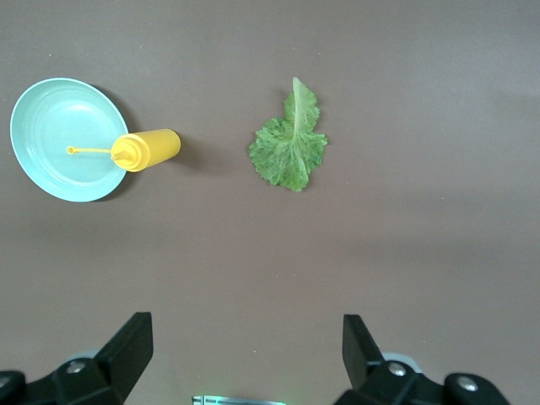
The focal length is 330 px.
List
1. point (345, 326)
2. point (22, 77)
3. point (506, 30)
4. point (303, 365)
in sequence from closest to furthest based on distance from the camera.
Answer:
point (345, 326) → point (506, 30) → point (22, 77) → point (303, 365)

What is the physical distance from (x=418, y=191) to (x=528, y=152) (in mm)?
179

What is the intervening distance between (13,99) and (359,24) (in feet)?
1.873

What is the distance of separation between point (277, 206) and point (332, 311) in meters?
0.230

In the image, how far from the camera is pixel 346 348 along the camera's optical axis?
0.142m

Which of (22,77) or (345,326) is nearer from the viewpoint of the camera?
(345,326)

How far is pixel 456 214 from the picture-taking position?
55.1cm

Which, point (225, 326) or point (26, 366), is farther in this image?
point (26, 366)

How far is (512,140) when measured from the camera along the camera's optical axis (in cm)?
51.5

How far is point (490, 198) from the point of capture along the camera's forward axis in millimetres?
541

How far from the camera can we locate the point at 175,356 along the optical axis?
65.6 cm

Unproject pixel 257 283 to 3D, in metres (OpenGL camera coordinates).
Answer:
(-0.027, -0.148, -0.604)

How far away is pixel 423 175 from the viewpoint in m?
0.537

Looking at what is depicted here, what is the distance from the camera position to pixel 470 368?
2.064 ft

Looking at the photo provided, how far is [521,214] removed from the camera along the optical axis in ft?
1.790

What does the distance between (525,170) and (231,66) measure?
501 millimetres

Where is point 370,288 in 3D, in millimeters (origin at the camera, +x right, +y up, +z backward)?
(181, -155, -596)
